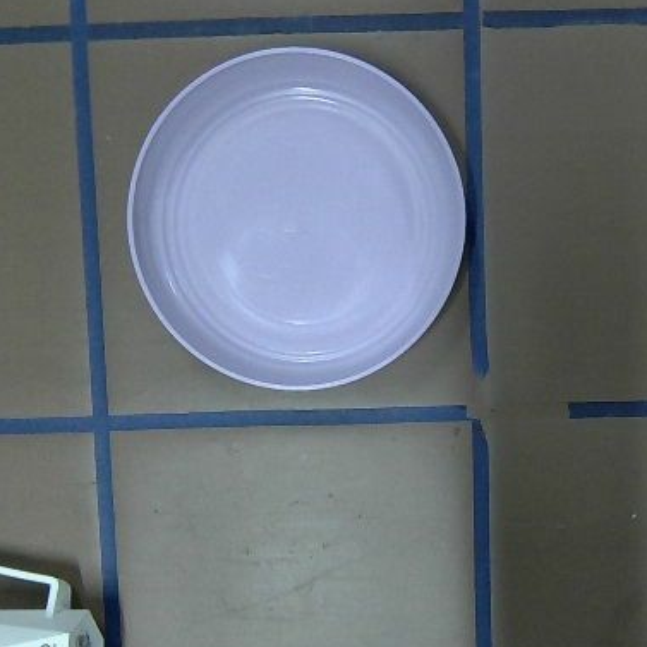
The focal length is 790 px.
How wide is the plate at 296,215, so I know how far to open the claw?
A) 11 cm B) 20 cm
B
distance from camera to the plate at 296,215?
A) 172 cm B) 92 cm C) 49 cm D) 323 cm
C
